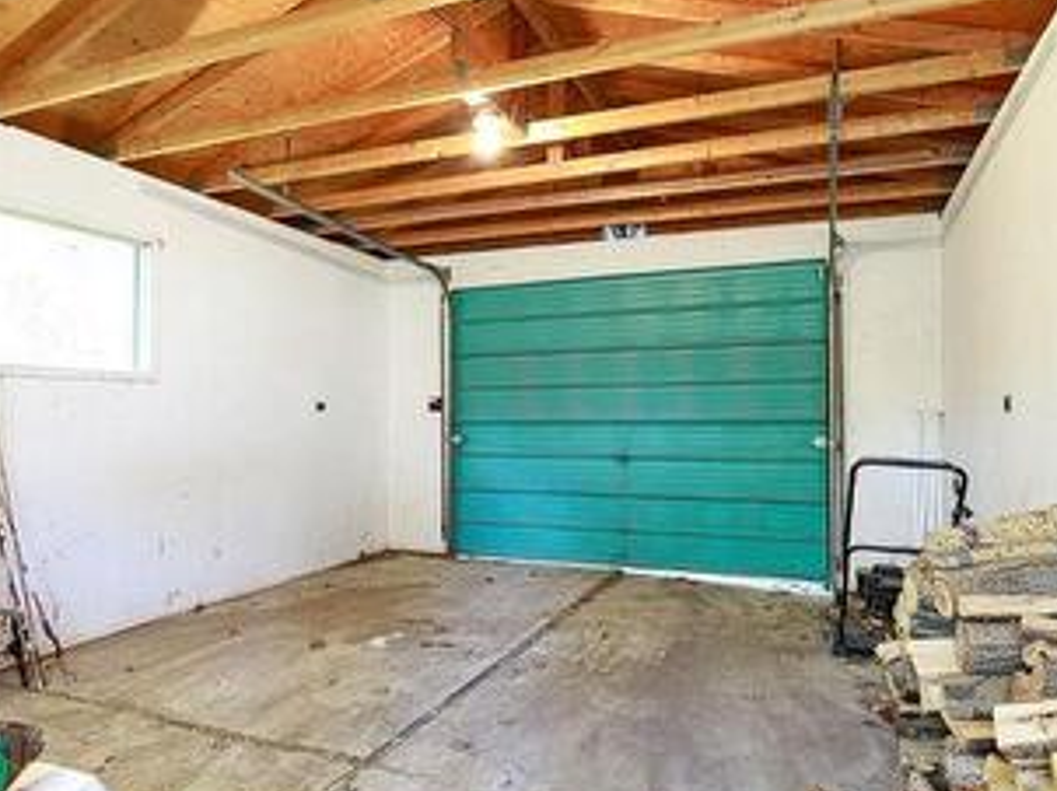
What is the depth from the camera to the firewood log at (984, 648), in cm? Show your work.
Edges: (954, 644), (1024, 644)
Physical span parallel to the image plane ≈ 19.3 cm
Apparent span = 1024 - 954 = 70 px
Focal length ≈ 720 px
Depth = focal length × physical span / apparent span = 720 × 19.3 / 70 = 198.5 cm
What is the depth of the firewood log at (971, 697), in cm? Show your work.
Edges: (939, 696), (1011, 696)
Physical span parallel to the image plane ≈ 20.0 cm
Apparent span = 1011 - 939 = 72 px
Depth = focal length × physical span / apparent span = 720 × 20.0 / 72 = 200.0 cm
